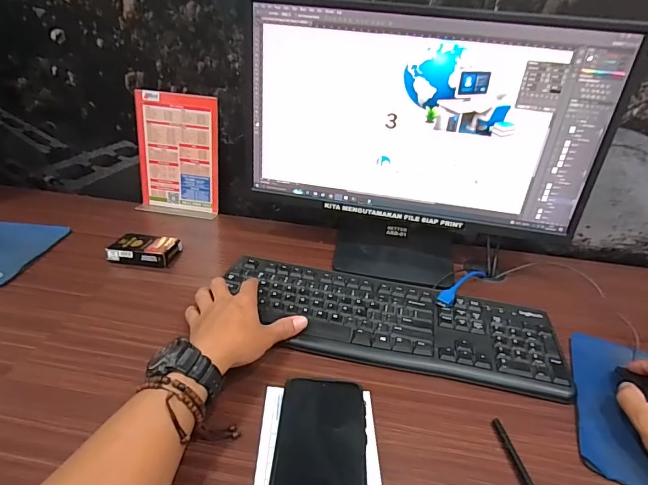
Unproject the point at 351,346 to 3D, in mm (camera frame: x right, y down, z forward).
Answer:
(32, 121, 475)

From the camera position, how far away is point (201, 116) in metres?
0.727

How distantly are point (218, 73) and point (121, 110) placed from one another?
20.8cm

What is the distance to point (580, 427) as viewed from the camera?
16.23 inches

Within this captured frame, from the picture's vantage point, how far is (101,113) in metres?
0.765

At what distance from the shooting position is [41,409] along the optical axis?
41.5 centimetres

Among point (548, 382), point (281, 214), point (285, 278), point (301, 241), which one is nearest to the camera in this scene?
point (548, 382)

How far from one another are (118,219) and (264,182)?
1.011 ft

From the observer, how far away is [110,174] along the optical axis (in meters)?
0.825

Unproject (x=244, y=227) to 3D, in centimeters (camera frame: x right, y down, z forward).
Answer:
(-14.8, -2.8, 75.8)

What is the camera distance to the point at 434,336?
0.490 meters

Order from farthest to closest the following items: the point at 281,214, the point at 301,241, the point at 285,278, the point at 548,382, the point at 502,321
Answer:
the point at 281,214 > the point at 301,241 > the point at 285,278 > the point at 502,321 > the point at 548,382

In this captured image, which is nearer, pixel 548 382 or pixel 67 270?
pixel 548 382

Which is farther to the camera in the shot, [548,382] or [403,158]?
[403,158]

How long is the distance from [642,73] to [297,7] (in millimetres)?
515

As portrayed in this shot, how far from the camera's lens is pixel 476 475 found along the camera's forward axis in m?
0.364

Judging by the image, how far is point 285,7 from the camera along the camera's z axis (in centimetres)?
54.0

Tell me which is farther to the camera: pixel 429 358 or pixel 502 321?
pixel 502 321

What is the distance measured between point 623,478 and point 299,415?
11.67 inches

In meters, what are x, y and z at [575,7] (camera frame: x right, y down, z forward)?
(0.358, -0.334, 0.580)

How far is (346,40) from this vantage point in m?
0.546

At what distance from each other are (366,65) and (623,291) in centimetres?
85.2

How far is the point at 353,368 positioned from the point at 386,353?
4.4 cm
